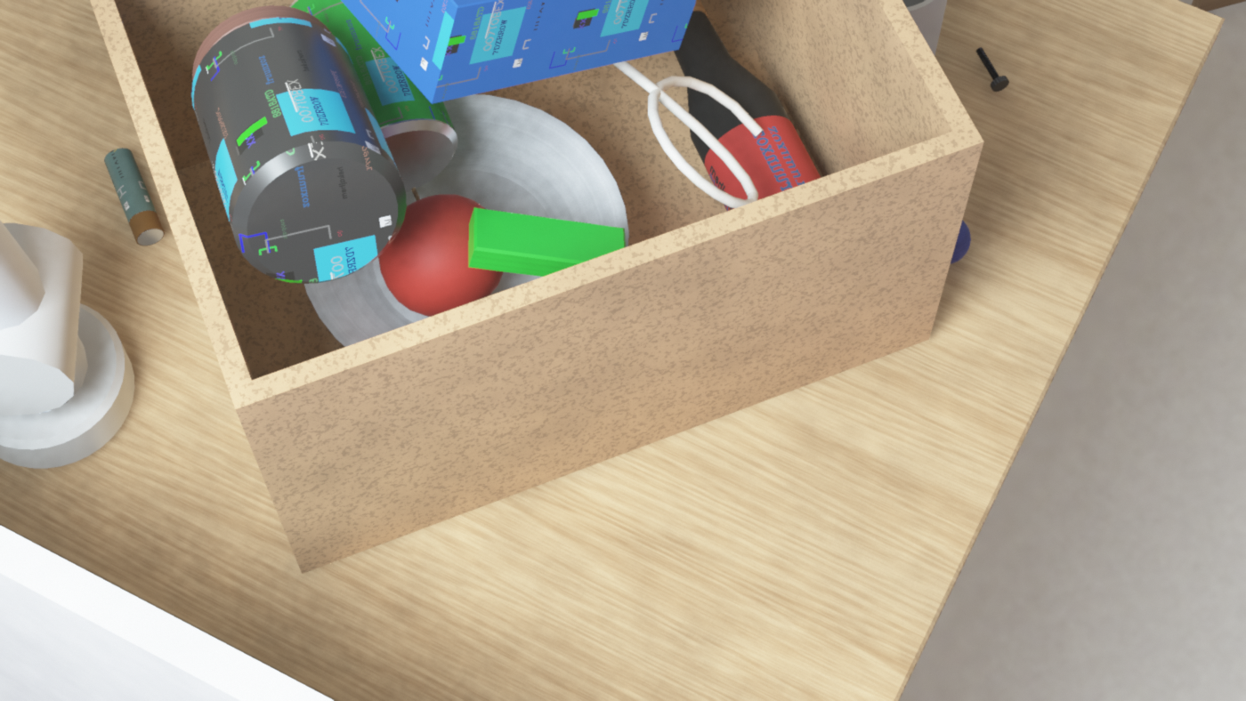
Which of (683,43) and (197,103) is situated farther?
(683,43)

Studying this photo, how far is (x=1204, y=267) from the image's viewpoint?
2.145 meters

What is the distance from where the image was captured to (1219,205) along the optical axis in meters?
2.180

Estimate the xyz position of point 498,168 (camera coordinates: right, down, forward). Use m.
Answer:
(-0.074, -0.108, 1.217)

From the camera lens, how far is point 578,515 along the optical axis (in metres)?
1.195

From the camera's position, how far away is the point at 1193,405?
6.800ft

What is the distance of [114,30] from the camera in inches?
42.61

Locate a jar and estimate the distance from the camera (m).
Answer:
(295, 147), 0.991 m

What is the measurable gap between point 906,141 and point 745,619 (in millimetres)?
284

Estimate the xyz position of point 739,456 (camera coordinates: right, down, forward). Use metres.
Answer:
(0.069, 0.063, 1.211)

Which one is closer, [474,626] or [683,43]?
[474,626]

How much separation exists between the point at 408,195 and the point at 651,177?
6.63 inches

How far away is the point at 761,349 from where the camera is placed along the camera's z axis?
1159 mm

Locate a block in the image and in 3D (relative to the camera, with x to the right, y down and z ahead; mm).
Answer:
(536, 242), at (-47, -59, 1110)

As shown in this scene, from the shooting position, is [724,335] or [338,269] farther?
[724,335]

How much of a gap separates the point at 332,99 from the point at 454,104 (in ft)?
0.641

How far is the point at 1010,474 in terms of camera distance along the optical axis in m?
2.039

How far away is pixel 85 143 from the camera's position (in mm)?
1314

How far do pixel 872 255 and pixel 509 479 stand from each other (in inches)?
9.67
